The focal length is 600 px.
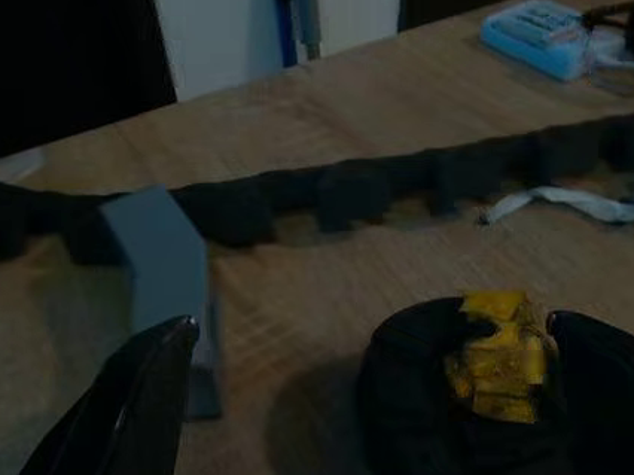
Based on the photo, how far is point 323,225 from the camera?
30.9cm

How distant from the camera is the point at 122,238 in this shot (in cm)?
24.1

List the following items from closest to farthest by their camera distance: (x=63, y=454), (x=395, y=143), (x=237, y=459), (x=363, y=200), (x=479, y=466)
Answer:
(x=63, y=454) < (x=479, y=466) < (x=237, y=459) < (x=363, y=200) < (x=395, y=143)

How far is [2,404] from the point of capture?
0.243m

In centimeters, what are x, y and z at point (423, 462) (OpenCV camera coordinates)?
(3.2, 6.7, 18.0)

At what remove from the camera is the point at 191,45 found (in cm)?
73.9

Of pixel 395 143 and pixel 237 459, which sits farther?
pixel 395 143

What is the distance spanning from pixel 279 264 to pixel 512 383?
132mm

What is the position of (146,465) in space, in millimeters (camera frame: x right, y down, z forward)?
(-23, 30, 82)

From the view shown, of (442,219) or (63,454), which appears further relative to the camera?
(442,219)

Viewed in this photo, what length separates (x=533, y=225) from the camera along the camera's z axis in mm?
311

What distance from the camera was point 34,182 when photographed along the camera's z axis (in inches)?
13.63

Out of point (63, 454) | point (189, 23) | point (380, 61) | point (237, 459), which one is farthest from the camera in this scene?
point (189, 23)

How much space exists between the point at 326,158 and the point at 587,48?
0.653 ft

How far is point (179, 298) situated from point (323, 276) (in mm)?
86

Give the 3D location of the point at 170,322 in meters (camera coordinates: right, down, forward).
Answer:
(-0.024, 0.014, 0.102)

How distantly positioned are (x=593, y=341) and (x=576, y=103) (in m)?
0.347

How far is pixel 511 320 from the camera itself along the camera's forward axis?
207mm

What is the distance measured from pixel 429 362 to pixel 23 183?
25.6cm

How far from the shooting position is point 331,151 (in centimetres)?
36.3

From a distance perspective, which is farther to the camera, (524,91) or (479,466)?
(524,91)

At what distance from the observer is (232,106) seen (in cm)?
40.3

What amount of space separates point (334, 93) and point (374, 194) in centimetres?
14.4
